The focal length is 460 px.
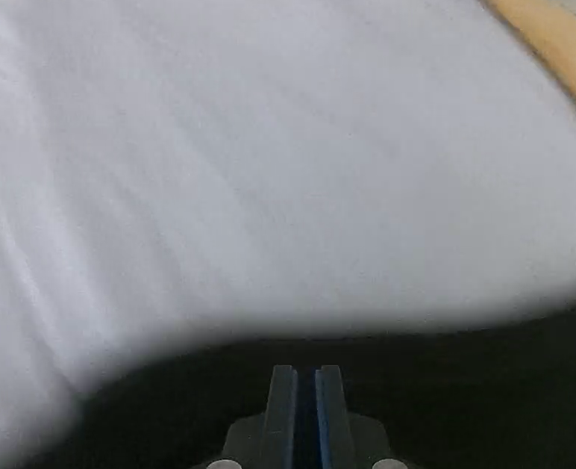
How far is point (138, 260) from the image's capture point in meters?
0.166

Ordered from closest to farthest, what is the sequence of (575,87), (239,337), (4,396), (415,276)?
1. (4,396)
2. (239,337)
3. (415,276)
4. (575,87)

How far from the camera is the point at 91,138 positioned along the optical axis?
185mm

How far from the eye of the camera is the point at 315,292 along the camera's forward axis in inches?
7.81

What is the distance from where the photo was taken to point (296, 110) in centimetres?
26.6

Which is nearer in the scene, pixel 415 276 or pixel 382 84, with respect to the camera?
pixel 415 276

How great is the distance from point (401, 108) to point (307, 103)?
9.3 cm

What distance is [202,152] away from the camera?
21.2 cm

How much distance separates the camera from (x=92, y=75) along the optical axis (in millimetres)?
206

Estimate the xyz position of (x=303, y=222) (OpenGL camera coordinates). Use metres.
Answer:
(0.007, 0.005, -0.218)

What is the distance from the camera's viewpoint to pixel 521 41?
0.742 metres

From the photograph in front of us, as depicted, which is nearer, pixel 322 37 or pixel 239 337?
pixel 239 337

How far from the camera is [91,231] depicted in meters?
0.162

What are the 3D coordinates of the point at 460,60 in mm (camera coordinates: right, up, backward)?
(192, 201, -472)

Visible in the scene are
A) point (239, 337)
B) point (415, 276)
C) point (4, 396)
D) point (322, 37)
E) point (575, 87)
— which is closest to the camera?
point (4, 396)

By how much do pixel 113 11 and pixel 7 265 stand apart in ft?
0.590

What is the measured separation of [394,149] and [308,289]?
138 millimetres

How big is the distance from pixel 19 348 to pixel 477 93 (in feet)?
1.496

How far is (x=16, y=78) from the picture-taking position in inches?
7.10

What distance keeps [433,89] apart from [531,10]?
1.898 ft

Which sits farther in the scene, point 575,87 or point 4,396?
point 575,87

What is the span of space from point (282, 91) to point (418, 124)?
0.390 feet

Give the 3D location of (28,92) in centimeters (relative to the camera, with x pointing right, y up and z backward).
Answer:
(-11.8, 6.7, -18.0)
